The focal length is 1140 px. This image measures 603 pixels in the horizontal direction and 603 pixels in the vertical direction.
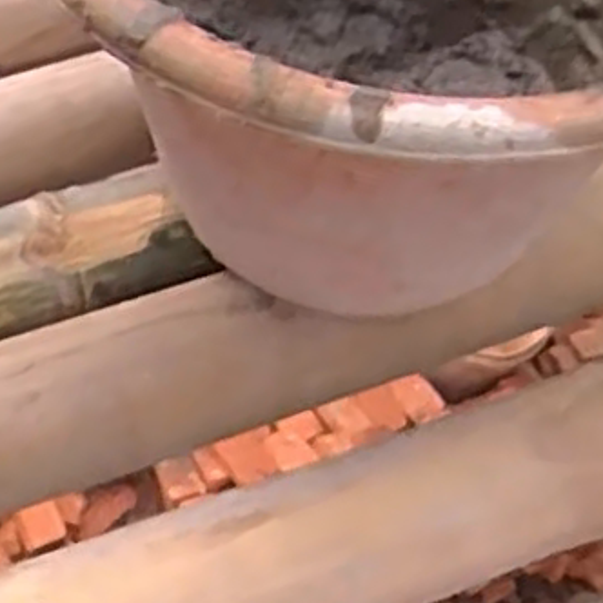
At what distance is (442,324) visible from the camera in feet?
1.533

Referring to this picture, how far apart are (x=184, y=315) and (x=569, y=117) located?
0.632 ft

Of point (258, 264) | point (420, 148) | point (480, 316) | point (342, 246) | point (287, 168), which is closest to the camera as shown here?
point (420, 148)

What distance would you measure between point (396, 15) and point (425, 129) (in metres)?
0.229

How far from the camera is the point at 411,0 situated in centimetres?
49.5

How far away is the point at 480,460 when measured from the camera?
0.437 meters

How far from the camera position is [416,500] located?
16.81 inches

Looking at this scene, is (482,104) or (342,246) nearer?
(482,104)

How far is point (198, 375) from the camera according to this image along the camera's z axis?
43.2 cm

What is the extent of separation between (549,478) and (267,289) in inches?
4.86

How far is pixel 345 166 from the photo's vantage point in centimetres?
33.7

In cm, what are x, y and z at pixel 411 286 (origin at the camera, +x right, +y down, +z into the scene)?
(3.8, -0.6, 41.3)

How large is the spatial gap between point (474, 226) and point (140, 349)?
0.444ft

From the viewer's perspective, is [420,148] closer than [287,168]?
Yes

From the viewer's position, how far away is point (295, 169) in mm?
347

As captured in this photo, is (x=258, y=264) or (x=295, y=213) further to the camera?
(x=258, y=264)

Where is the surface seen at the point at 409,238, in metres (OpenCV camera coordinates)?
(0.035, -0.021, 0.380)

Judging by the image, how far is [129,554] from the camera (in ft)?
1.323

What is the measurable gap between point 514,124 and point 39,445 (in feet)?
0.729

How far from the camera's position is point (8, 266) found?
17.69 inches

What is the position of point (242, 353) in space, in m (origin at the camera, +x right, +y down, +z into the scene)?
(-0.023, 0.019, 0.438)

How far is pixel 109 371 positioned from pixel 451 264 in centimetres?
13.1

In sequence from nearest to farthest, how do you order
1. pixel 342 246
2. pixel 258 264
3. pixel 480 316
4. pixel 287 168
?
pixel 287 168 < pixel 342 246 < pixel 258 264 < pixel 480 316
